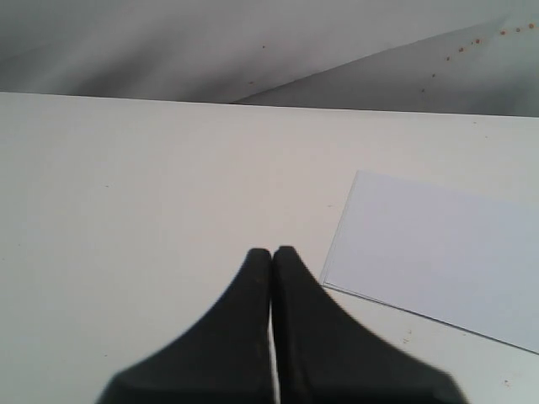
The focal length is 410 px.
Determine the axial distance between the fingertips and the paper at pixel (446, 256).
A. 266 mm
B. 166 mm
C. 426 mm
A. 266 mm
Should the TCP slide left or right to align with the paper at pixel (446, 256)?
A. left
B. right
B. right
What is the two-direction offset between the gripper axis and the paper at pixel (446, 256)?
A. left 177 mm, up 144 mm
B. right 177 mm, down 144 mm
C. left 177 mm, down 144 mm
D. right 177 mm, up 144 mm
B. right 177 mm, down 144 mm
